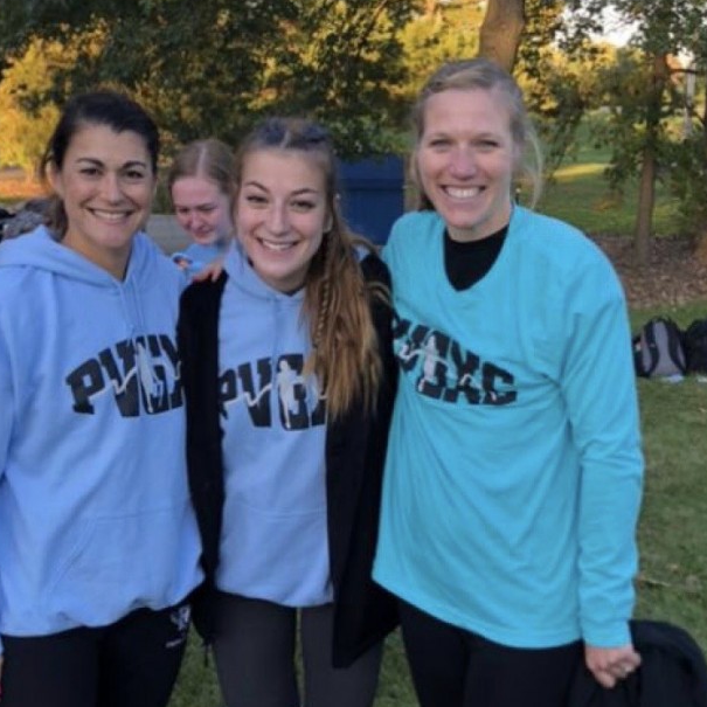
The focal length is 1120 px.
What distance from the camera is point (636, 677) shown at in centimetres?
219

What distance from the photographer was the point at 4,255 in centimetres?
222

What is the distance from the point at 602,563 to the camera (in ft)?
6.90

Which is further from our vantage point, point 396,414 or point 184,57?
point 184,57

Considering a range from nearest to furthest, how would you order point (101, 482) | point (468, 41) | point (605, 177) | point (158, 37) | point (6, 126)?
point (101, 482)
point (158, 37)
point (605, 177)
point (468, 41)
point (6, 126)

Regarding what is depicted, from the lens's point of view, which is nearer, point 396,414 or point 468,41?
point 396,414

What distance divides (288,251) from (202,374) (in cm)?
31

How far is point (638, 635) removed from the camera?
2243 mm

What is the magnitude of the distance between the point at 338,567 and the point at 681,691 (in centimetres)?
72

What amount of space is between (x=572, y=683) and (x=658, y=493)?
4070 millimetres

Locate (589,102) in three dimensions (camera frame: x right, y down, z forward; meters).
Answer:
(3.03, -3.23, 14.48)

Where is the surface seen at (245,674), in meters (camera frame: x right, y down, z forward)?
(-0.23, 0.70, 2.42)

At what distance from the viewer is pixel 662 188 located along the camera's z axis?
650 inches

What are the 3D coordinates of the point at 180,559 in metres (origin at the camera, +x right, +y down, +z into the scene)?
(-0.36, 0.43, 2.33)

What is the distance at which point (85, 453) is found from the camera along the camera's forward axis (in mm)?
2176

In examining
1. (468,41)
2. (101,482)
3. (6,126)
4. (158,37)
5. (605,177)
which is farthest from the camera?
(6,126)

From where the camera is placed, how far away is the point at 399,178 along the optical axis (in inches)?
649

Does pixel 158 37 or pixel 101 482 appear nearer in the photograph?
pixel 101 482

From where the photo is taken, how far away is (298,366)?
2.31 meters

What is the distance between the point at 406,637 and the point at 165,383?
732mm

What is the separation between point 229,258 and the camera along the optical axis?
242cm

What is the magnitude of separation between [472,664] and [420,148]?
1040 mm

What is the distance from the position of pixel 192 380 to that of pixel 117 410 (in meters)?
0.19
